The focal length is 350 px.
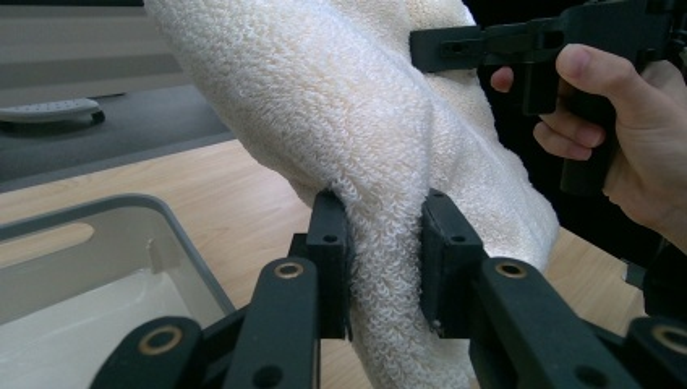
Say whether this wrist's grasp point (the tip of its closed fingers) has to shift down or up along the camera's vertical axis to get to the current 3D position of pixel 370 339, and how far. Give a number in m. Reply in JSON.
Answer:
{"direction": "down", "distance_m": 0.029}

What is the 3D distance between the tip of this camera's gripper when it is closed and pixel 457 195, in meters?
0.043

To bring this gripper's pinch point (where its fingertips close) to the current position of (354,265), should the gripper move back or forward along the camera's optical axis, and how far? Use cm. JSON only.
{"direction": "back", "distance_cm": 2.1}

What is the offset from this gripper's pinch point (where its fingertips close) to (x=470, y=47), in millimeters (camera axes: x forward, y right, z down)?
(87, 63, -91)

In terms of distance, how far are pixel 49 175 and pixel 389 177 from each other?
5.438 feet

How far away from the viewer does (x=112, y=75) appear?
125.1cm

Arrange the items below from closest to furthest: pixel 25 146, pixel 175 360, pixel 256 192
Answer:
pixel 175 360
pixel 256 192
pixel 25 146

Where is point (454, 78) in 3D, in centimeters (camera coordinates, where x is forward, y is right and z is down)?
(21.6, 6.8, -7.2)

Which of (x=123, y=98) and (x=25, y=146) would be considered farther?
(x=123, y=98)

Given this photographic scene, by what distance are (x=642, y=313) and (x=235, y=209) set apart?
18.88 inches

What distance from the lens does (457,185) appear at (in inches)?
5.57

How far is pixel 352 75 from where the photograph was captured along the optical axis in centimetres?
10.1

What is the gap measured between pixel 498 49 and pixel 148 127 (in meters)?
1.838

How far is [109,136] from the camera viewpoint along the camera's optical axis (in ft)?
5.181

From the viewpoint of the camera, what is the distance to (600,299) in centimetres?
39.3

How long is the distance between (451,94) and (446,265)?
0.157 m

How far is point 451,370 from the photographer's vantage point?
9.2 centimetres

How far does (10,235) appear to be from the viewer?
26.0 cm

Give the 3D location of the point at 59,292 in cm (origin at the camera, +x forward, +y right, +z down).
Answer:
(30.0, -24.5, 8.4)

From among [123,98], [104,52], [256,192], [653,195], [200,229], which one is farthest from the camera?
[123,98]

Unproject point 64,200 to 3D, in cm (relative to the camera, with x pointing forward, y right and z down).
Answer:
(41.2, -33.1, 0.6)

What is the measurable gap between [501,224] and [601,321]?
33.7 centimetres

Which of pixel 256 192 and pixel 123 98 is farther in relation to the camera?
pixel 123 98

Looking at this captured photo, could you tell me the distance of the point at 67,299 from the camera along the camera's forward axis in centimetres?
30.7

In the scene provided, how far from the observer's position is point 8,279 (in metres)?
0.273

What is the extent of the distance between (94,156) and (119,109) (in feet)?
1.499

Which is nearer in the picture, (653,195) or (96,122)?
(653,195)
